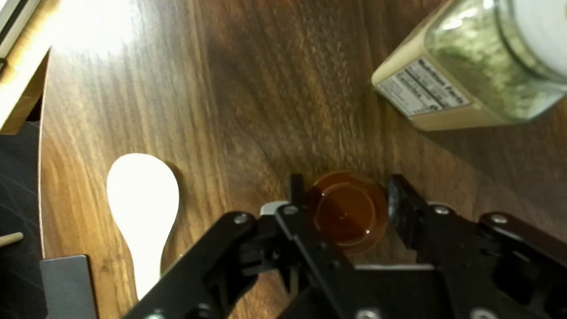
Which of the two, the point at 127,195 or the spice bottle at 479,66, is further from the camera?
I think the point at 127,195.
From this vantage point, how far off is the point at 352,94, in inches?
About 6.9 inches from the camera.
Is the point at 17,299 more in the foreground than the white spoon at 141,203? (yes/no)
No.
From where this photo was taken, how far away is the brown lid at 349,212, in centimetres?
Somewhere near 16.2 centimetres.
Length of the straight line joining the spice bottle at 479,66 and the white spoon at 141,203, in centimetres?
Around 16.0 centimetres, point to point.
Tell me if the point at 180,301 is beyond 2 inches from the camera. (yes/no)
Yes.
